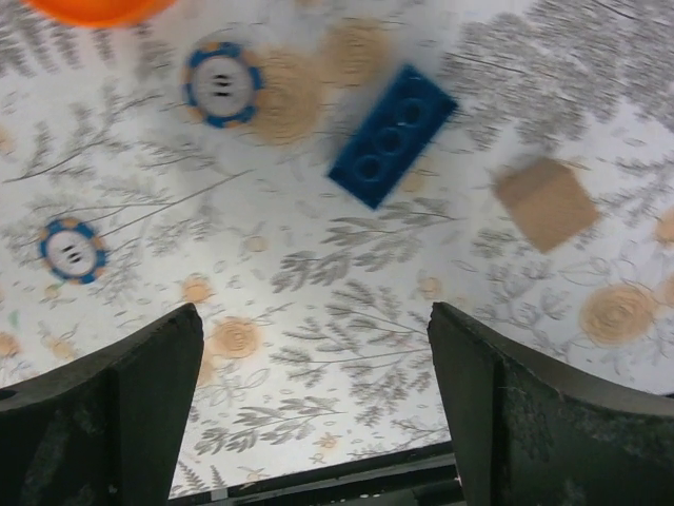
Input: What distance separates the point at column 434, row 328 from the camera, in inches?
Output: Roughly 5.8 in.
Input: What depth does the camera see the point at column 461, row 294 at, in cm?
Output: Roughly 26.0 cm.
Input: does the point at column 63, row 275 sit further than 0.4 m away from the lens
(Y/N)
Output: N.
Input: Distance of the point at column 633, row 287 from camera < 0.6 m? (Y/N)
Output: Y.
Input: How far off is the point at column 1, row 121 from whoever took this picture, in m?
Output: Roughly 0.230 m.
